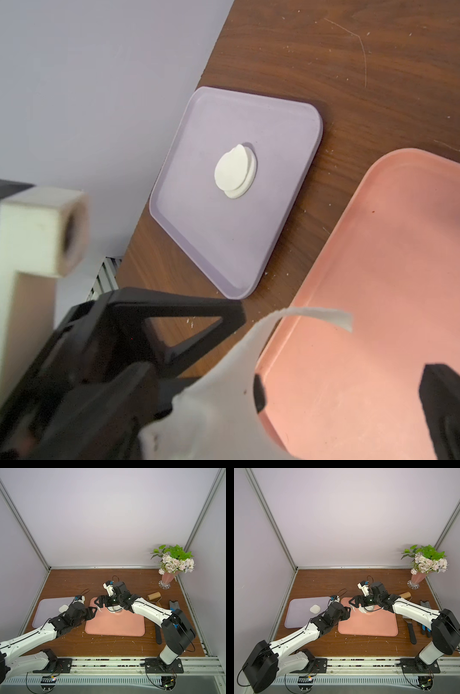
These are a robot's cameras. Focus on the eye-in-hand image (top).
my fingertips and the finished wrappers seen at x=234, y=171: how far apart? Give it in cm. The gap from the gripper tips to the finished wrappers seen at x=234, y=171 is around 31.4 cm.
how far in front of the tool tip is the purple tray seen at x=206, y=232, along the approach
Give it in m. The remaining forward travel before the fingers are even with the purple tray seen at x=206, y=232 is 0.292 m.
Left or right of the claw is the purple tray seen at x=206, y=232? Horizontally, the purple tray seen at x=206, y=232 is offset from the gripper to the left.
